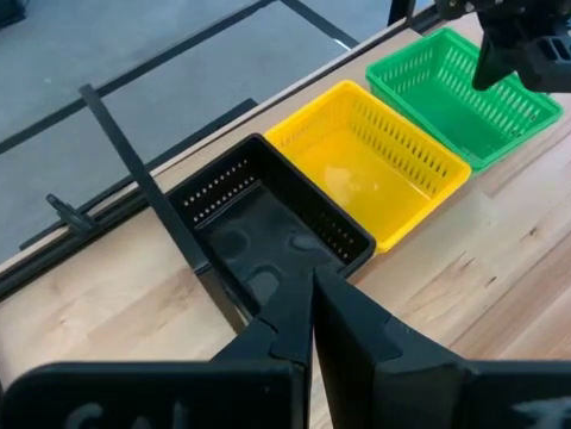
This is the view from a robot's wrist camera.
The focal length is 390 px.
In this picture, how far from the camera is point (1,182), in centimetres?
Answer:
159.1 centimetres
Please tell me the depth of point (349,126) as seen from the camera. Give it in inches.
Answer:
17.4 inches
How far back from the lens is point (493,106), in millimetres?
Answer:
433 millimetres
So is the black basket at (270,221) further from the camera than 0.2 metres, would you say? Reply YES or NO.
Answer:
YES
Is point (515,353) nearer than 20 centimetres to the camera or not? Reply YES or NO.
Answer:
NO
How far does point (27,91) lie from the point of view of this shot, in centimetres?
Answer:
187.0 centimetres
